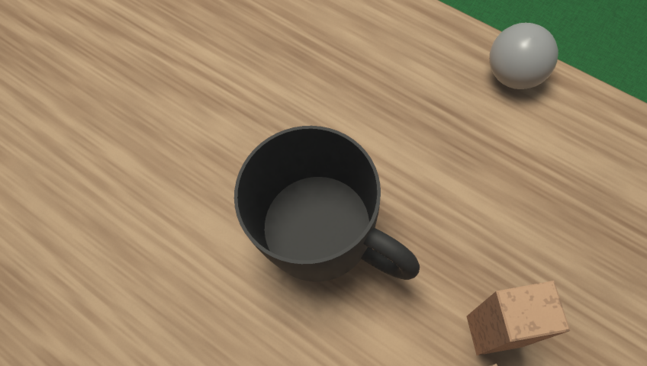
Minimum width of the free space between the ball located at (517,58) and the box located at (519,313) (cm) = 13.1
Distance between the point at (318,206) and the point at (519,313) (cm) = 13.8
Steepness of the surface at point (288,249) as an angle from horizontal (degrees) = 0
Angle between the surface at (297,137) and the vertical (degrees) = 1
